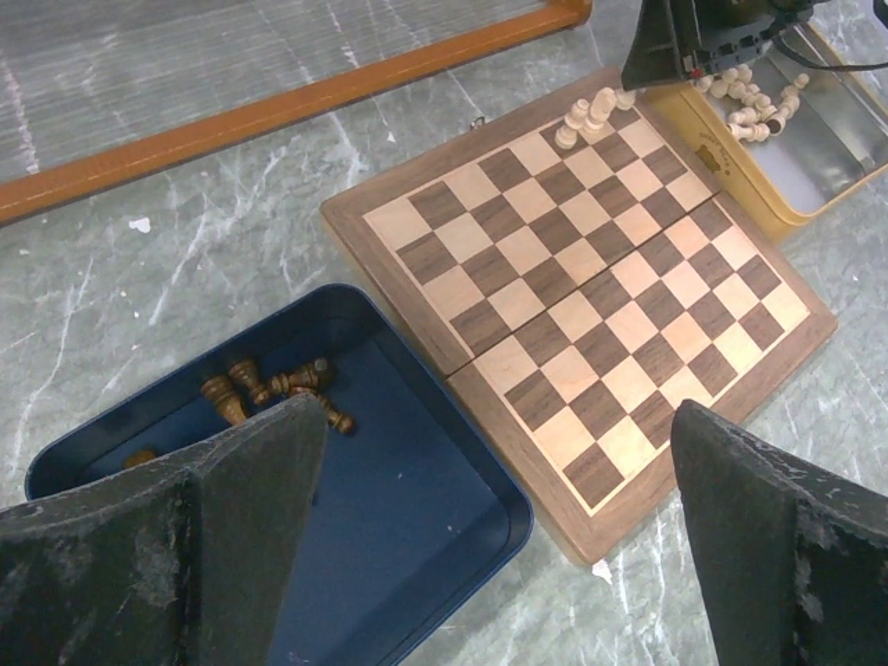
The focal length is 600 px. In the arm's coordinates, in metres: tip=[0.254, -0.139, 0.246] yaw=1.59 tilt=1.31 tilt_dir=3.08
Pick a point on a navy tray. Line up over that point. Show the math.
Navy tray: at (421, 516)
Going straight down, the gripper lands at: (403, 516)
Offset right in the image ≈ 0.011 m
Offset up in the image ≈ 0.001 m
Image right, in the arm's axes = (cos(yaw), sin(yaw)) = (cos(1.59), sin(1.59)) = (-0.019, 1.000)
Image up, in the arm's axes = (-sin(yaw), cos(yaw)) = (-1.000, -0.019)
Move = offset right × image right + offset up × image up = 0.011 × (-0.019, 1.000) + 0.001 × (-1.000, -0.019) = (-0.001, 0.011) m
Goal = tip + move = (0.254, -0.139) + (-0.001, 0.011) = (0.253, -0.128) m
Length of the move = √((-0.001)² + 0.011²) = 0.011 m
Already lined up (within 0.02 m)? 0.011 < 0.02, so yes
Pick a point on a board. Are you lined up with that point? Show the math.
Board: at (593, 292)
Going straight down, the gripper lands at: (403, 516)
Offset right in the image ≈ 0.118 m
Offset up in the image ≈ 0.156 m
Image right, in the arm's axes = (cos(yaw), sin(yaw)) = (cos(1.59), sin(1.59)) = (-0.019, 1.000)
Image up, in the arm's axes = (-sin(yaw), cos(yaw)) = (-1.000, -0.019)
Move = offset right × image right + offset up × image up = 0.118 × (-0.019, 1.000) + 0.156 × (-1.000, -0.019) = (-0.158, 0.115) m
Goal = tip + move = (0.254, -0.139) + (-0.158, 0.115) = (0.096, -0.024) m
Length of the move = √((-0.158)² + 0.115²) = 0.195 m
Lined up (within 0.02 m)? 0.195 ≥ 0.02, so no
